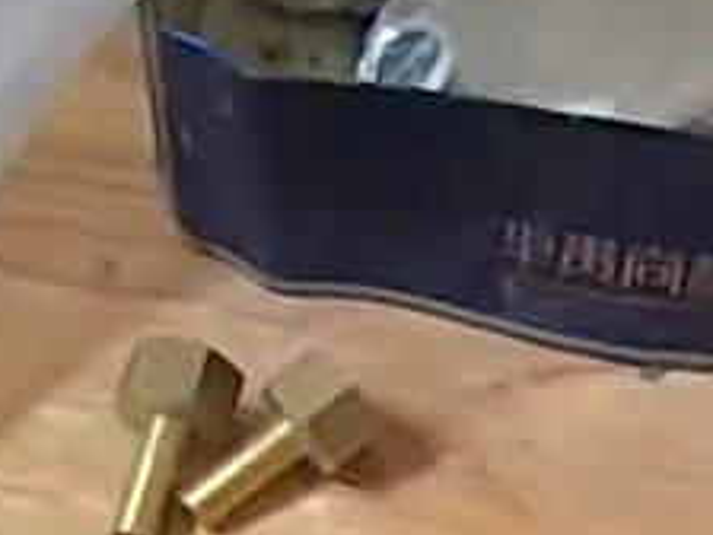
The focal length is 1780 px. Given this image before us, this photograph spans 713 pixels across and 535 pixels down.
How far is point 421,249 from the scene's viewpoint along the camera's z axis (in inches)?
15.57

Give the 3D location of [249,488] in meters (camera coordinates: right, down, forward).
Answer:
(-0.022, 0.046, 0.366)

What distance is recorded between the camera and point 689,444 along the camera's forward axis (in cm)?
38.0

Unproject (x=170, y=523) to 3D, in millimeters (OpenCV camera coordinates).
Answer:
(-38, 52, 363)

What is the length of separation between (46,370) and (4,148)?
0.051 m

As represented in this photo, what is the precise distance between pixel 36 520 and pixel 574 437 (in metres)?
0.115

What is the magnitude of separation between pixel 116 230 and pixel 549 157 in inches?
4.54

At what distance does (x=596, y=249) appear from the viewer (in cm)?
38.3

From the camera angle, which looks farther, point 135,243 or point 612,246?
point 135,243

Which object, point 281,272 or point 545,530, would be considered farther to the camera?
point 281,272

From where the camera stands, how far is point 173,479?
36.7cm

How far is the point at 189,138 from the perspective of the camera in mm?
405

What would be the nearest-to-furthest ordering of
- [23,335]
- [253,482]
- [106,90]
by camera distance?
[253,482] < [23,335] < [106,90]

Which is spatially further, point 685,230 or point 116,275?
point 116,275

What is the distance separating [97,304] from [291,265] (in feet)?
0.149

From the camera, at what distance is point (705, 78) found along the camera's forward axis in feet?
1.227

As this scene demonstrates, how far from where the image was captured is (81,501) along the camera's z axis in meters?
0.371

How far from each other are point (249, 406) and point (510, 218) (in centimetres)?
6.9

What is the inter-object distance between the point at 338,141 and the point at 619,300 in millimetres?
70

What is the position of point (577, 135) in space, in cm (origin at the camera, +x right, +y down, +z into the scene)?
(4.6, -2.7, 36.9)

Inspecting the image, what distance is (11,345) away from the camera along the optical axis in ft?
1.319

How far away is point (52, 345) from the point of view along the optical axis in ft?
1.318

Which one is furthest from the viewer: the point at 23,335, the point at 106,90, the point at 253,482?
the point at 106,90
